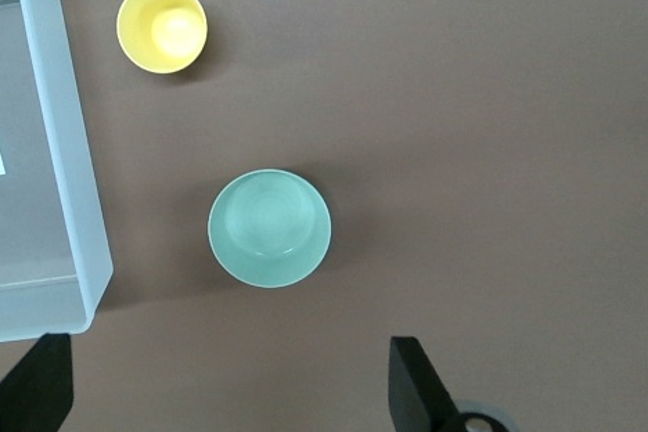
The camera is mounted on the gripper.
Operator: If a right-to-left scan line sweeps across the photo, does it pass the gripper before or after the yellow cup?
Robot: before
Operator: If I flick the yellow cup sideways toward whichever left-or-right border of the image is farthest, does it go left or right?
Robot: right
